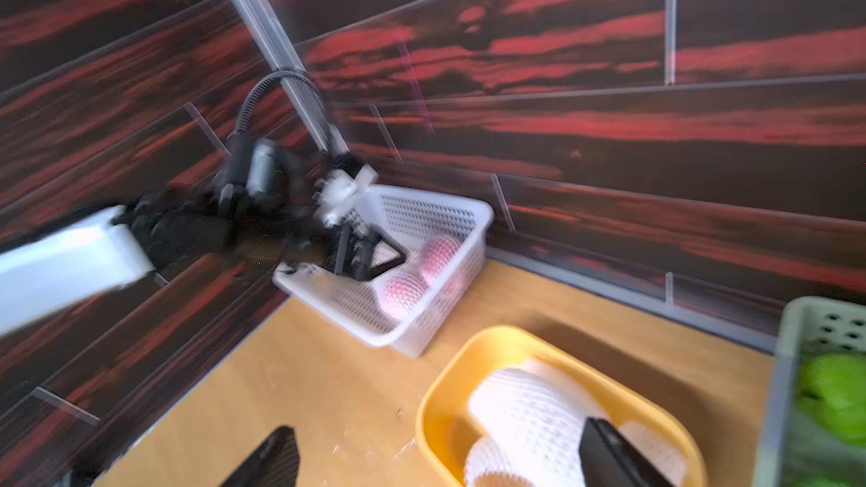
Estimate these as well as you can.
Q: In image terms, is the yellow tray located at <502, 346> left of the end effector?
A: no
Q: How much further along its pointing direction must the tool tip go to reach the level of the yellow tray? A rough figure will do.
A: Approximately 0.28 m.
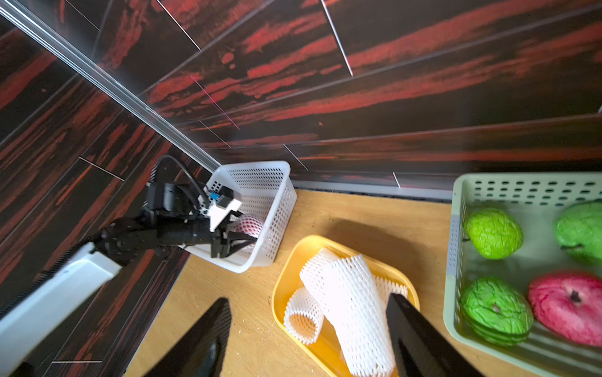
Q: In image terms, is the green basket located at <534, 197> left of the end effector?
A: no
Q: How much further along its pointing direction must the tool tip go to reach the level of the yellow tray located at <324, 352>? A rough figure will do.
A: Approximately 0.13 m.
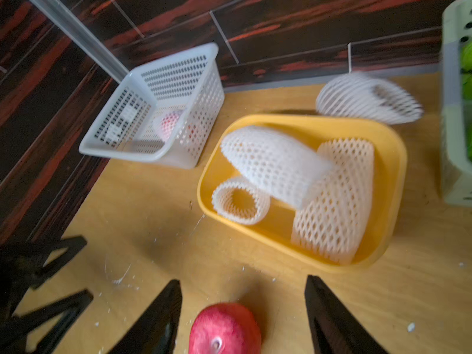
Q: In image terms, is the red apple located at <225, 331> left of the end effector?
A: yes
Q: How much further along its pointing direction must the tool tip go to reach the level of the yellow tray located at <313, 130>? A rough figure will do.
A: Approximately 0.21 m.
